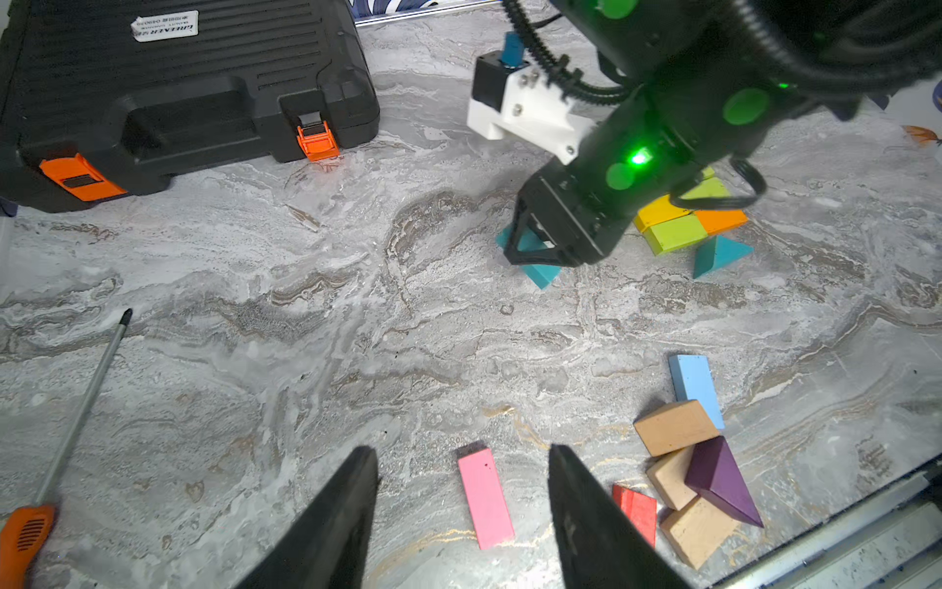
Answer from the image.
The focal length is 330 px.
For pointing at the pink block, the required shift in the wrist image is down.
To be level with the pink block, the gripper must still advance 9.8 centimetres.
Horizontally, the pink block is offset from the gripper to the right.
